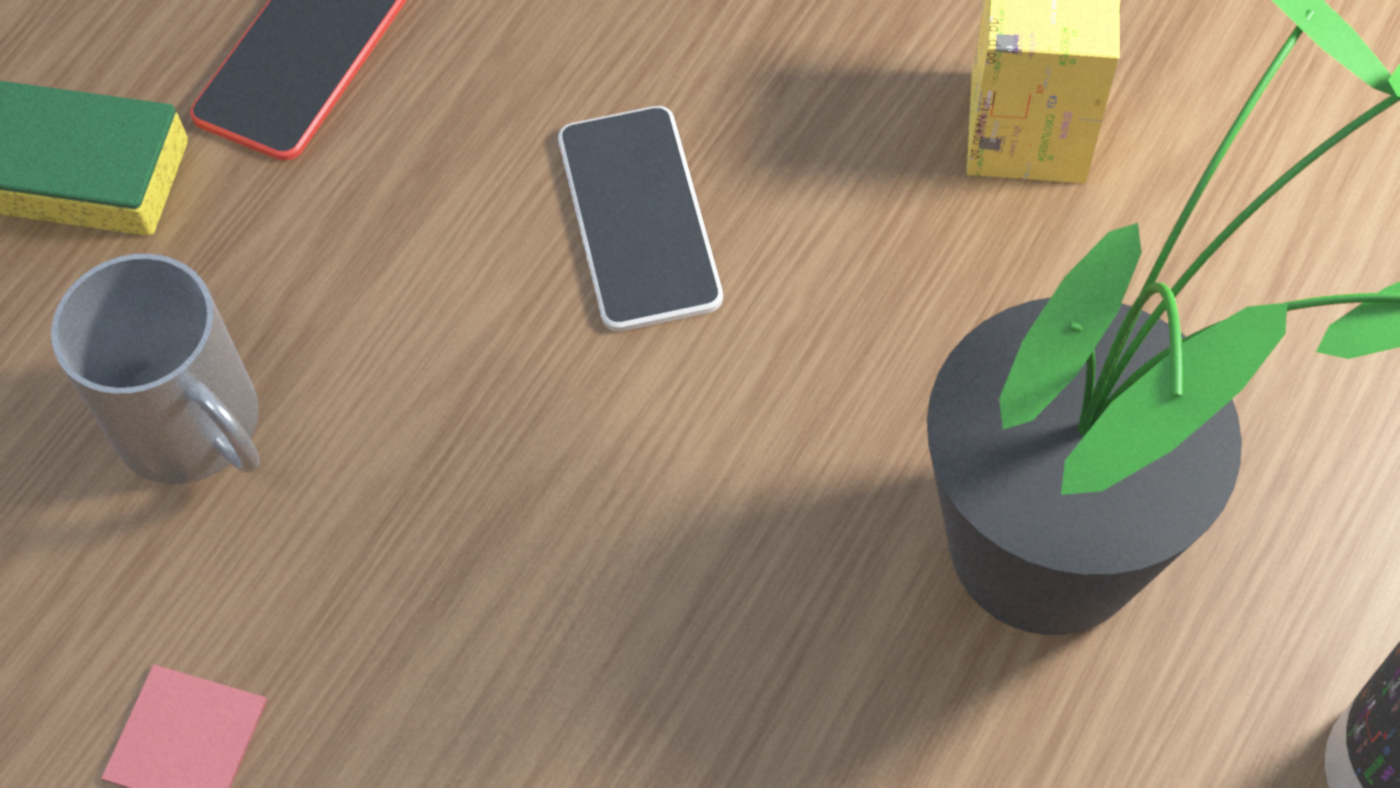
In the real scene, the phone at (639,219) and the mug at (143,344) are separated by 286 millimetres, point to point.
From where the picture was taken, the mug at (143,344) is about 1093 millimetres away.
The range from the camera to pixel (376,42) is 1217 millimetres.
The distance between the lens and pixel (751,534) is 1059 millimetres.
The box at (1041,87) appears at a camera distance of 1083 millimetres.
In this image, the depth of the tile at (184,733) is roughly 1010 millimetres.
